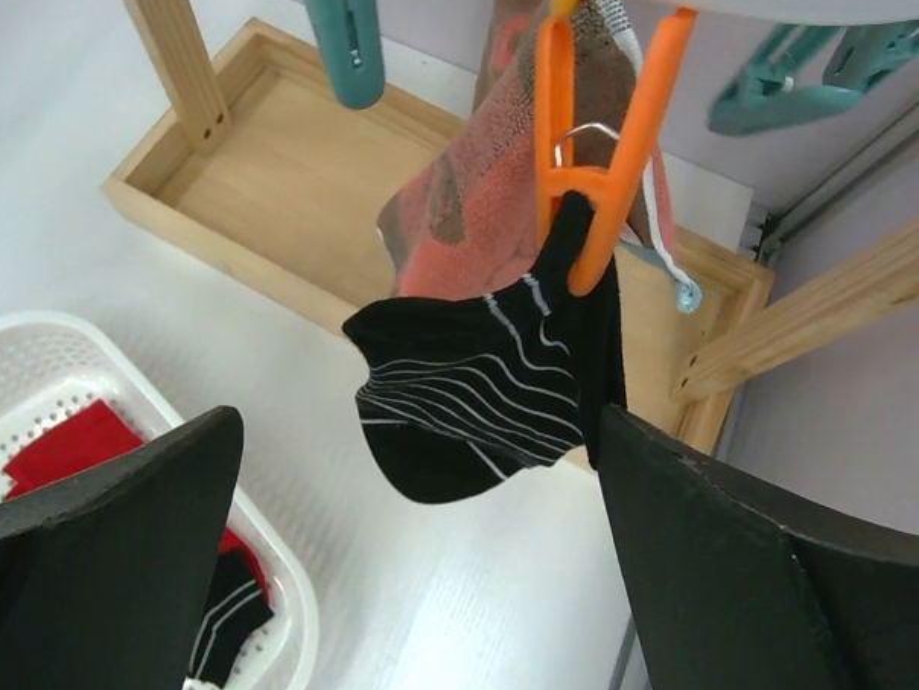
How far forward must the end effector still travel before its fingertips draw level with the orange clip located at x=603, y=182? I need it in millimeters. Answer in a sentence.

Measured along the approach axis, the fingertips are short of the orange clip located at x=603, y=182 by 34 millimeters.

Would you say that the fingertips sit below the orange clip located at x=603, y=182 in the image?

Yes.

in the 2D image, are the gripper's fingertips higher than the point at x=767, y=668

Yes.

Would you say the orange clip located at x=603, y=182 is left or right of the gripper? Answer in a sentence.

With the gripper as reference, the orange clip located at x=603, y=182 sits to the right.

